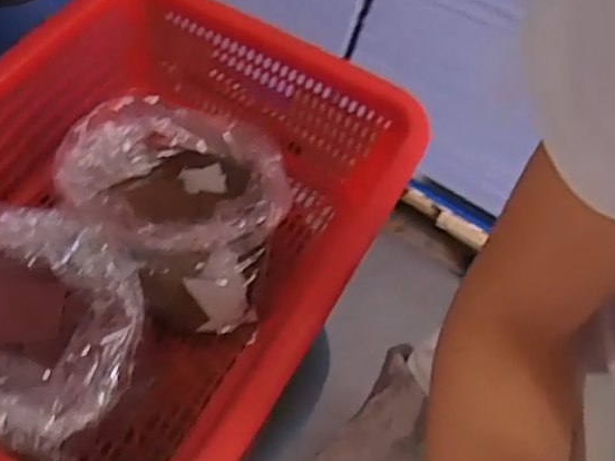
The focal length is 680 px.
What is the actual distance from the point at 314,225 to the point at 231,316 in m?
0.145

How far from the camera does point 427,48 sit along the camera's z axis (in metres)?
1.137

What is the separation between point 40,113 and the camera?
659mm

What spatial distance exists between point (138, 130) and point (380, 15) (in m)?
0.615

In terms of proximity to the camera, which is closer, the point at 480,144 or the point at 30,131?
the point at 30,131

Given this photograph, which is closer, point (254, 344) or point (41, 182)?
point (254, 344)

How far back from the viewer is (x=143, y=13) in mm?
679

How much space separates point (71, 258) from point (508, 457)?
36.3 cm

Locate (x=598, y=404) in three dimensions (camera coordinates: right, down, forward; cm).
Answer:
(14.5, 8.7, 36.9)

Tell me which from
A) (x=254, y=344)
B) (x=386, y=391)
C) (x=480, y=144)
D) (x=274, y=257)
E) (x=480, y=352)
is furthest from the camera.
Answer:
(x=480, y=144)

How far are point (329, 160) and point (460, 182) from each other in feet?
2.002

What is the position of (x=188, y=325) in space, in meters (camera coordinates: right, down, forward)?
(-0.106, 0.084, 0.600)

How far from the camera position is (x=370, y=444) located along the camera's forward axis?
17.94 inches

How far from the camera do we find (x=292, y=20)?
4.162ft

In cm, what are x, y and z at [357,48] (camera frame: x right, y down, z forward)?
(8.3, -31.0, 116.0)

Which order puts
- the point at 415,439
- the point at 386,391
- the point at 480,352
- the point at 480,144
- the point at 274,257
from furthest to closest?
the point at 480,144 → the point at 274,257 → the point at 386,391 → the point at 415,439 → the point at 480,352

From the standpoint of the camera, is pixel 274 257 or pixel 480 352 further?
pixel 274 257

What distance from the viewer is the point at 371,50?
45.64 inches

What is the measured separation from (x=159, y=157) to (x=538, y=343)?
41.8cm

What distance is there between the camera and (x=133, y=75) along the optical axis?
714 mm

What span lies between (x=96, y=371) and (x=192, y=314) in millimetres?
122

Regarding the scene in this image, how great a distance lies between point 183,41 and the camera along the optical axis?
711 millimetres

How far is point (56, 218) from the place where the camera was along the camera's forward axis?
0.561m
